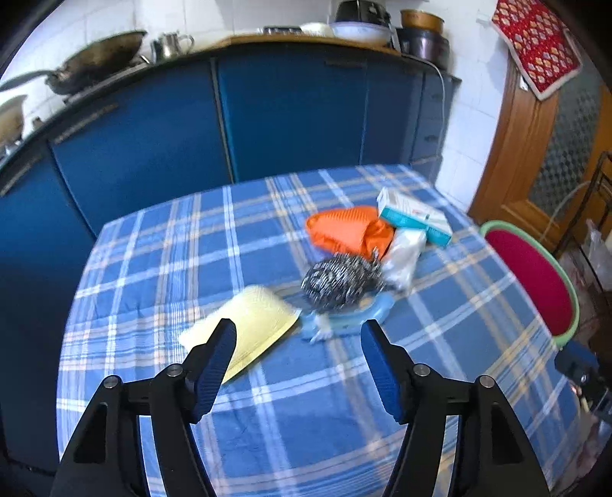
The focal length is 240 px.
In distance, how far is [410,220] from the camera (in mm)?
227

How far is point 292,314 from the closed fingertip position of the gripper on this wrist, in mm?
49

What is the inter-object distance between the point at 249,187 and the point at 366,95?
22.42 inches

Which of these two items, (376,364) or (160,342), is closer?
(376,364)

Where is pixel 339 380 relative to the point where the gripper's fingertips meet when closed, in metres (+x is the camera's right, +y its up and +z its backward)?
(0.029, -0.053, -0.027)

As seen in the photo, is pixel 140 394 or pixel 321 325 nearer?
pixel 140 394

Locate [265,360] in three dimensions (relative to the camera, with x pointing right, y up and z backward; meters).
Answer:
(-0.027, -0.077, -0.171)

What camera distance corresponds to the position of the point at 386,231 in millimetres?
222

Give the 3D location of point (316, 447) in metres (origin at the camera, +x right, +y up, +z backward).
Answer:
(0.011, -0.128, -0.124)

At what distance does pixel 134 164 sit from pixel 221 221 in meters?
0.299

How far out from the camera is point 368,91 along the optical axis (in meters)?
0.586

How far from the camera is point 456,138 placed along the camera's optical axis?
0.995m

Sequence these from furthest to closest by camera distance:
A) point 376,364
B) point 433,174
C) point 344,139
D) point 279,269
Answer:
point 433,174
point 344,139
point 279,269
point 376,364

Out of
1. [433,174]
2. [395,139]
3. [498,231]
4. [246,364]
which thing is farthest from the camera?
[433,174]

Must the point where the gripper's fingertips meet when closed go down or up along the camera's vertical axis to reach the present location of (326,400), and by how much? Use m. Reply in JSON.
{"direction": "down", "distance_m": 0.065}

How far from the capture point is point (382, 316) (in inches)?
6.82

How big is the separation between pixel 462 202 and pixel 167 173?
4.954 ft

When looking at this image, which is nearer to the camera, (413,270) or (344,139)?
(413,270)

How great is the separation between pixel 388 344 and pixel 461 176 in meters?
1.472

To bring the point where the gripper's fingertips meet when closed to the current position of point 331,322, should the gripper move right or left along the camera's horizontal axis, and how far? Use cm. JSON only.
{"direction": "right", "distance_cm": 2.4}

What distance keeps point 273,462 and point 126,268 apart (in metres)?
0.270

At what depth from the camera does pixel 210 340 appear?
9.1 centimetres

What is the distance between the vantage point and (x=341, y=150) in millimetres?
697

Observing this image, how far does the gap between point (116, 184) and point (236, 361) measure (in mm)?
467

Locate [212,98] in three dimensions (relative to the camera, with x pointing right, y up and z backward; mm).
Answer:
(-186, 344, -385)

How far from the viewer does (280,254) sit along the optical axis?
0.799 feet

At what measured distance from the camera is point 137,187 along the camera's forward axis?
0.408m
